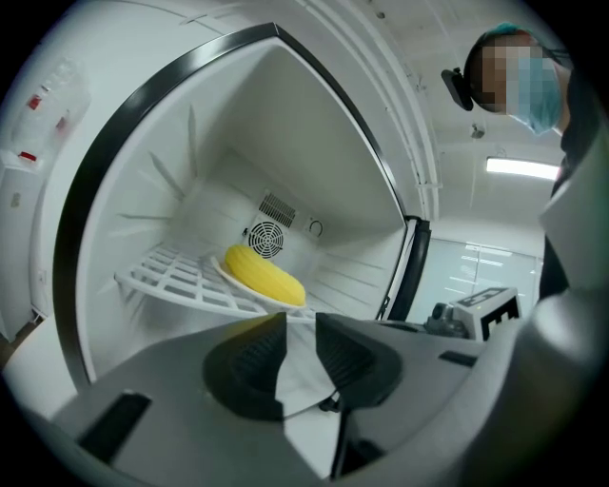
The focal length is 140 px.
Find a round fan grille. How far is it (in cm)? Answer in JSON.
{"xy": [265, 236], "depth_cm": 30.7}
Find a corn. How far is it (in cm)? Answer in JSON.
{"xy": [257, 273], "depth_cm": 18.0}
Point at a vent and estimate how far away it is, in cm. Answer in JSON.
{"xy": [271, 205], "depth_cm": 31.1}
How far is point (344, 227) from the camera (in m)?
0.395
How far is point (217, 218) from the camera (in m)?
0.247
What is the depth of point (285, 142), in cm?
19.3
